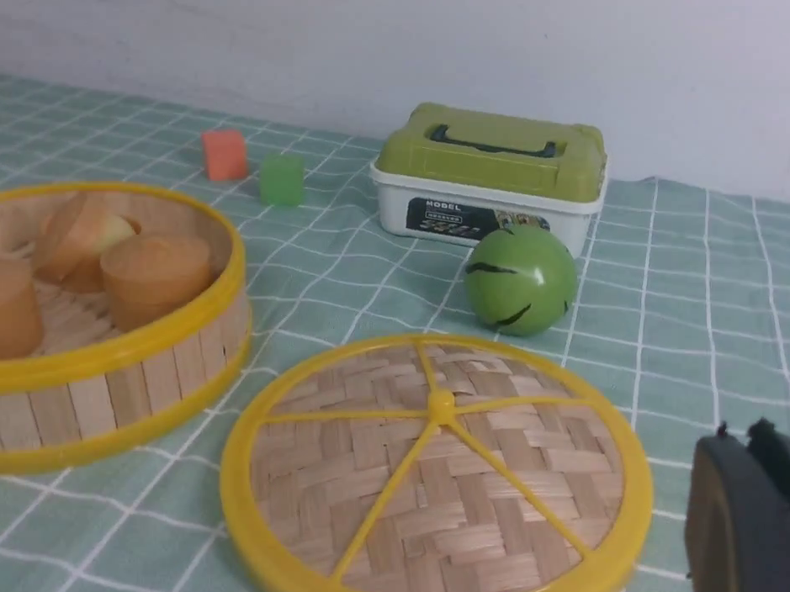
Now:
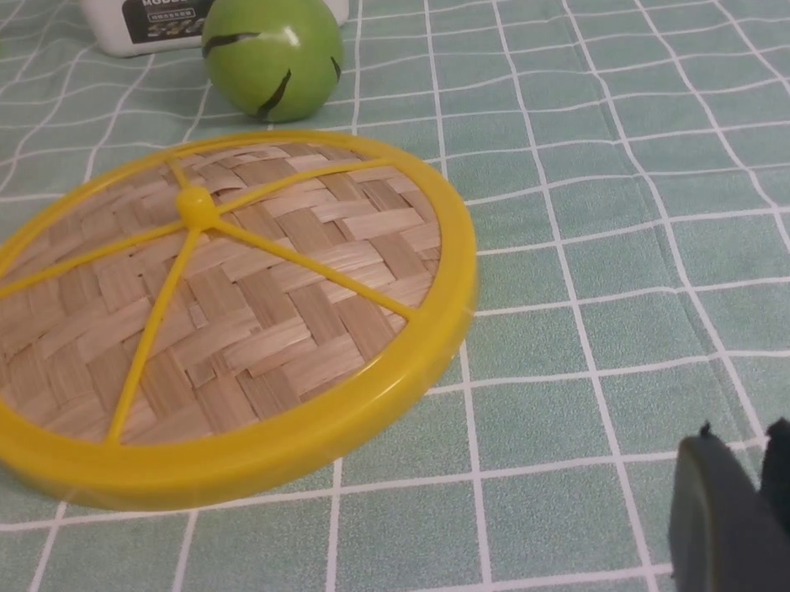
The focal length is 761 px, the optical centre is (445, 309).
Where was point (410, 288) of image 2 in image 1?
[591, 528]
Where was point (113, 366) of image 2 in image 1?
[350, 515]
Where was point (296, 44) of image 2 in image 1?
[541, 284]
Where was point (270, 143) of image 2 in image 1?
[496, 354]
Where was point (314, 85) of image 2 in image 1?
[544, 317]
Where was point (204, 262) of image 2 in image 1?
[433, 451]
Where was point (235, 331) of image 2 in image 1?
[447, 520]
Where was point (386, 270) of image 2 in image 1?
[573, 506]
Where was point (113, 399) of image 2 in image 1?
[343, 542]
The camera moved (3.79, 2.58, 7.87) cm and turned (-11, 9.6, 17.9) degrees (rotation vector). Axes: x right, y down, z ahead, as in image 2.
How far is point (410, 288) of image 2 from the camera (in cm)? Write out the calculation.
Same point in image 1: (591, 528)
Lens distortion: small
Corrected for the turn = (591, 528) rotated by (11, -9.6, -17.9) degrees = (496, 342)
Shift in x = 496 - 410 = 86 px
Pixels from centre = 496 - 445 = 51 px
Depth = (focal length * move right - pixels from centre * move ahead) / shift = (761 * 3.79 - 51 * 7.87) / 86 = (2884.19 - 401.37) / 86 = 2482.82 / 86 = 28.9 cm
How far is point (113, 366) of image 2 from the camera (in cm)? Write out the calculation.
Same point in image 1: (350, 515)
Lens distortion: small
Corrected for the turn = (350, 515) rotated by (11, -9.6, -17.9) degrees = (270, 408)
Shift in x = 270 - 113 = 157 px
Pixels from centre = 270 - 445 = -175 px
Depth = (focal length * move right - pixels from centre * move ahead) / shift = (761 * 3.79 - (-175) * 7.87) / 157 = (2884.19 - (-1377.25)) / 157 = 4261.44 / 157 = 27.1 cm
